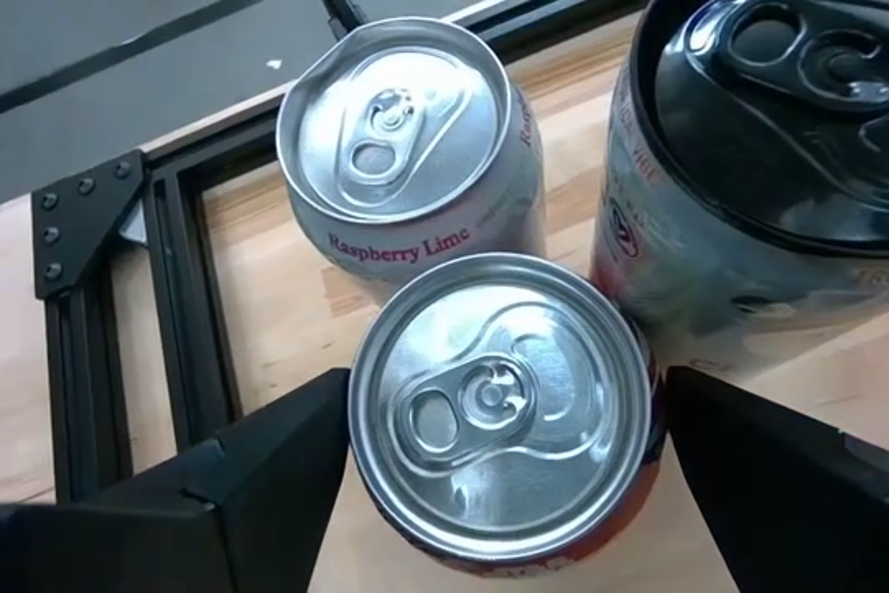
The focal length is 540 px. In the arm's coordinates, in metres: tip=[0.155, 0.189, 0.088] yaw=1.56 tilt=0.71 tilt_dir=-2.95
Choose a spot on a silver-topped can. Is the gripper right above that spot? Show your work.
Silver-topped can: at (498, 404)
Spot straight below the gripper: (515, 393)
Offset right in the picture: about -0.002 m
Offset up in the picture: about -0.004 m
Picture right, in the arm's axes = (cos(yaw), sin(yaw)) = (cos(1.56), sin(1.56)) = (0.011, 1.000)
Picture up, in the arm's axes = (-sin(yaw), cos(yaw)) = (-1.000, 0.011)
Move = offset right * picture right + offset up * picture up = -0.002 * (0.011, 1.000) + (-0.004) * (-1.000, 0.011) = (0.004, -0.002) m
New position = tip + move = (0.155, 0.189) + (0.004, -0.002) = (0.159, 0.187) m
Length of the move = sqrt(0.004^2 + (-0.002)^2) = 0.004 m
Lined up (within 0.02 m)? 0.004 < 0.02, so yes
